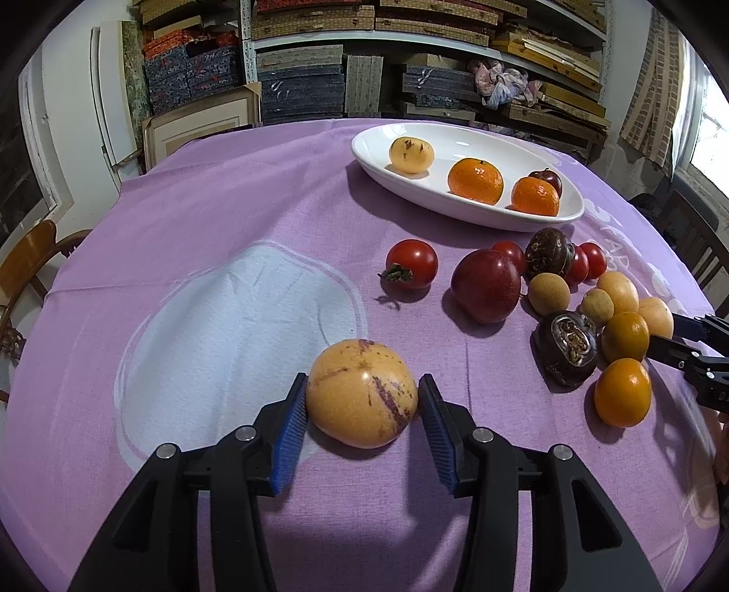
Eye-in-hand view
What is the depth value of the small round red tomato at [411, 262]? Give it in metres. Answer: about 0.151 metres
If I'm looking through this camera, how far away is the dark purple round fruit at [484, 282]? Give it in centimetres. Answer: about 13.2 centimetres
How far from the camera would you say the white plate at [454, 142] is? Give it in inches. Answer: about 12.7 inches
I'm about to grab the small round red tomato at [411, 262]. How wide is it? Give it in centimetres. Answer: about 2.9 centimetres
